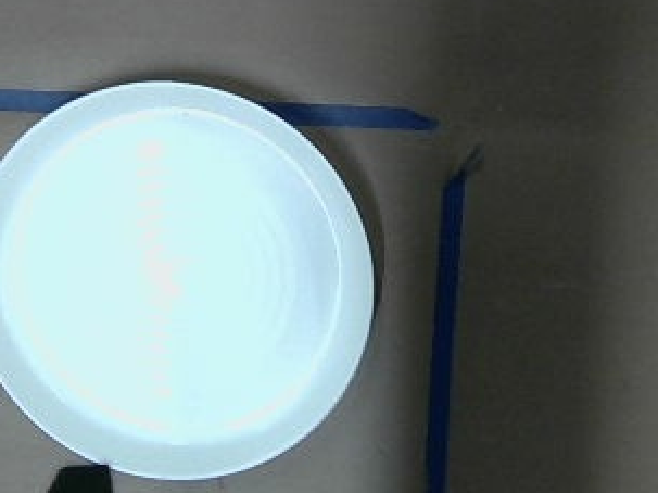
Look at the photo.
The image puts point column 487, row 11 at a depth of 433 mm.
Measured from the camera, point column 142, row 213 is 457 mm away.
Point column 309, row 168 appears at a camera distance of 446 mm.
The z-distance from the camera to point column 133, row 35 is 441 mm.
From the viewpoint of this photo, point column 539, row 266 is 462 mm away.
